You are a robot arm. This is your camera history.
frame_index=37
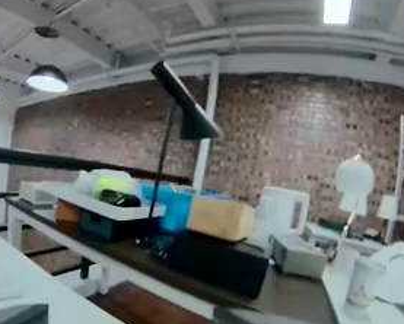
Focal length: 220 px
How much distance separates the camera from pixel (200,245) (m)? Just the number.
0.43
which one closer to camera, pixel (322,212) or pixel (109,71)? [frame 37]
pixel (322,212)
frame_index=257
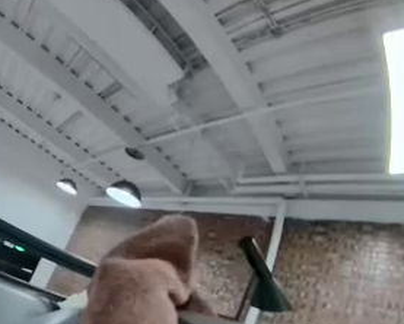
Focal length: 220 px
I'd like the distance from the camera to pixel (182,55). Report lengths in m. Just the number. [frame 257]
2.03
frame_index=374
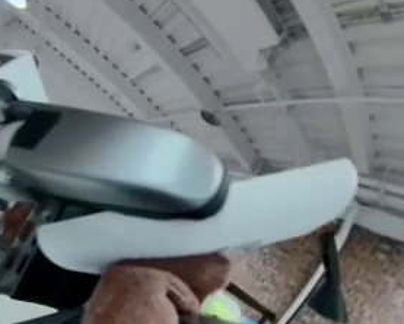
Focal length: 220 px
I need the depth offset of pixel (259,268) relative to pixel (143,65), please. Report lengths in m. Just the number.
-0.98
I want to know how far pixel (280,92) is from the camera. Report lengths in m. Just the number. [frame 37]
2.60
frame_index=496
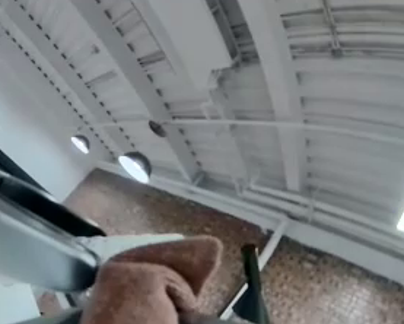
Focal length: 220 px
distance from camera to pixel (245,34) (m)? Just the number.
1.96
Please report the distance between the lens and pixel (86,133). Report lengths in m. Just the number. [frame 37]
3.56
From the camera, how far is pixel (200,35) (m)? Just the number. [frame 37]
2.46
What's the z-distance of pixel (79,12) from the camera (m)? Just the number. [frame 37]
2.40
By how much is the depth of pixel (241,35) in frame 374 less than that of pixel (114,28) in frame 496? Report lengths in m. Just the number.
0.67
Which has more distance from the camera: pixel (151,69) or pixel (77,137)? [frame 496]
pixel (77,137)
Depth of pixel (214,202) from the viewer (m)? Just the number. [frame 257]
3.52
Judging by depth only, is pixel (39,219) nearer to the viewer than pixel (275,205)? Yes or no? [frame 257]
no
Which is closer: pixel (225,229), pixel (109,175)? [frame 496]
pixel (225,229)
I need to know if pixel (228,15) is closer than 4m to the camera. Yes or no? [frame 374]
yes
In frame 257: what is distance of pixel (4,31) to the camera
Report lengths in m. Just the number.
1.90
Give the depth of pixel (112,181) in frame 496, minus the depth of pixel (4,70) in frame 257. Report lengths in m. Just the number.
2.56
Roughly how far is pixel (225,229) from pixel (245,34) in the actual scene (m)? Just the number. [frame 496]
2.42
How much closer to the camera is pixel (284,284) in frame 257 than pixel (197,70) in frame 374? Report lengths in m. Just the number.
0.84
